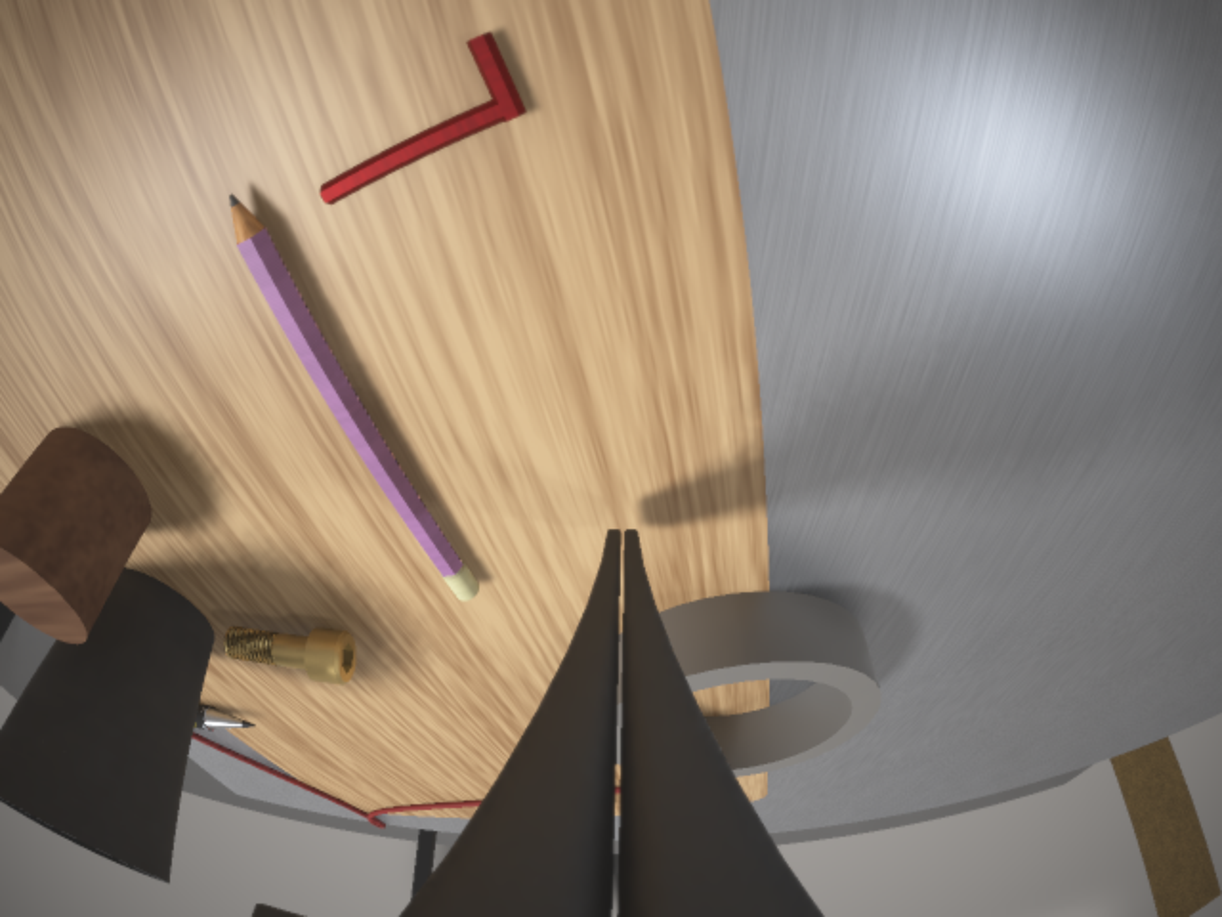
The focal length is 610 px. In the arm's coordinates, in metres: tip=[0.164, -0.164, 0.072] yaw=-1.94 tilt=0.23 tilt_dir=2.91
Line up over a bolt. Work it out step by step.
Bolt: at (296, 652)
Spot straight below the gripper: (621, 515)
Gap right in the image ≈ -0.107 m
Gap up in the image ≈ -0.054 m
Image right, in the arm's axes = (cos(yaw), sin(yaw)) = (cos(-1.94), sin(-1.94)) = (-0.361, -0.933)
Image up, in the arm's axes = (-sin(yaw), cos(yaw)) = (0.933, -0.361)
Move = gap right × image right + gap up × image up = -0.107 × (-0.361, -0.933) + (-0.054) × (0.933, -0.361) = (-0.012, 0.119) m
New position = tip + move = (0.164, -0.164) + (-0.012, 0.119) = (0.152, -0.045) m
Length of the move = √((-0.012)² + 0.119²) = 0.120 m
Lined up before moving (within 0.02 m)? 0.120 ≥ 0.02, so no
